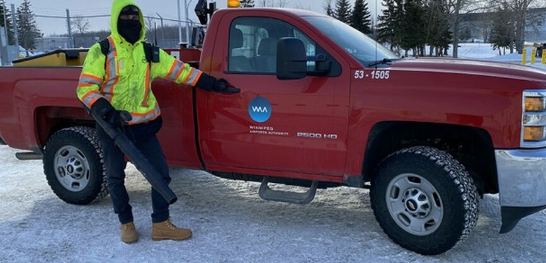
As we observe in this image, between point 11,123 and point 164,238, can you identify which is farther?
point 11,123

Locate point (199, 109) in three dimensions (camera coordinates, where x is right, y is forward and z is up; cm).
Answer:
(-63, 421, 19)

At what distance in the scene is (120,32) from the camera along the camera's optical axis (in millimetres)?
3741

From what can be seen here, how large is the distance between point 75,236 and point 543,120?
3.67 metres

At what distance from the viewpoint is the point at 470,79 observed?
3.36 metres

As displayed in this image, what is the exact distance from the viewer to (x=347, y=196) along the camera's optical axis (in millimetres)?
5123

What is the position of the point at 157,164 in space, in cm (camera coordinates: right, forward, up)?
(-95, 400, -27)

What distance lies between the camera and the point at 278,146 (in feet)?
13.1

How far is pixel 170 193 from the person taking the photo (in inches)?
143

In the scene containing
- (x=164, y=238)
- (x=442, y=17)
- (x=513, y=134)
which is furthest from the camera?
(x=442, y=17)

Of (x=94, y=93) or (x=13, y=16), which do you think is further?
(x=13, y=16)

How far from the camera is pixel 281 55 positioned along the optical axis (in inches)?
140

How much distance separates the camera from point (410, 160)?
358 cm

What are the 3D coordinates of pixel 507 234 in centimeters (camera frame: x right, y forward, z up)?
(193, 405, -85)

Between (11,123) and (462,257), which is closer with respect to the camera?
(462,257)

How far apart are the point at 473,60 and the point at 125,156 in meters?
3.05

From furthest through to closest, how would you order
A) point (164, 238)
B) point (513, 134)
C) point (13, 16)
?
point (13, 16), point (164, 238), point (513, 134)

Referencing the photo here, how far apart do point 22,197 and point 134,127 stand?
2.12m

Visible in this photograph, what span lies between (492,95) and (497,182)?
64 cm

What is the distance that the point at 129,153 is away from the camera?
12.0ft

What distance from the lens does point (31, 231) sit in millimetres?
4241

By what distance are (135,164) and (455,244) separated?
2425 mm

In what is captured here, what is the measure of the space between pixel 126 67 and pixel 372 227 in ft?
8.00
